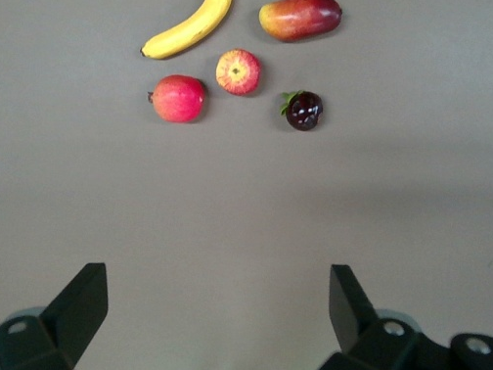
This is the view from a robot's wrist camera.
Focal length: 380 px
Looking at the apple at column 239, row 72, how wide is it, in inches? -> Approximately 2.6 in.
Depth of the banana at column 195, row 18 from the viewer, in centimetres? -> It's 58.8 cm away.
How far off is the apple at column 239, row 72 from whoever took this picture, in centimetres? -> Approximately 56.2 cm.
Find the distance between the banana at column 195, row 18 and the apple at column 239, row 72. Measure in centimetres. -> About 11.6 cm.
